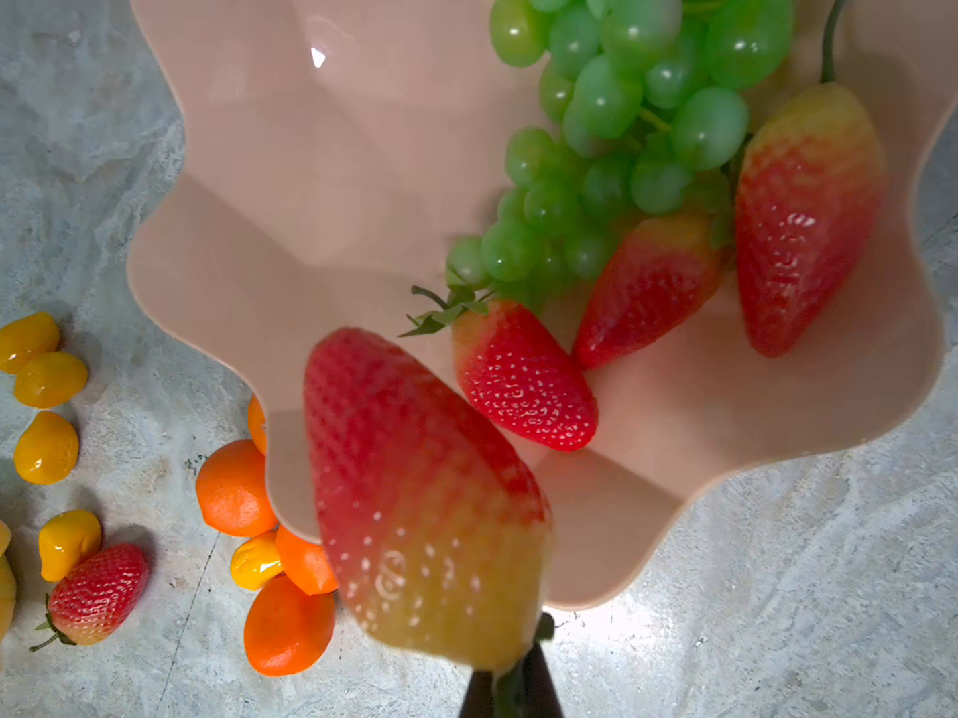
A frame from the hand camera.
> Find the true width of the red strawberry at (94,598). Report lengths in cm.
Something like 3.7 centimetres.
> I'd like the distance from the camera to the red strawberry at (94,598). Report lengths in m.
The depth is 0.241 metres.
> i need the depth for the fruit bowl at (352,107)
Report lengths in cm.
It's about 18.2 centimetres away.
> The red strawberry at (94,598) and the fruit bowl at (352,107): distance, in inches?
Around 10.6 inches.
